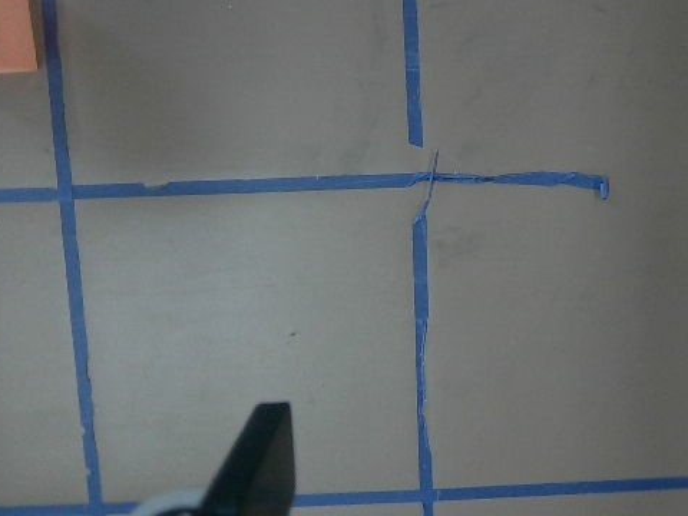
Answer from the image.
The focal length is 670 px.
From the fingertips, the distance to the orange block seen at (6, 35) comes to 41.0 cm.
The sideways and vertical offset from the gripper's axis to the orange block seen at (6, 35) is 28.8 cm left and 11.8 cm up.
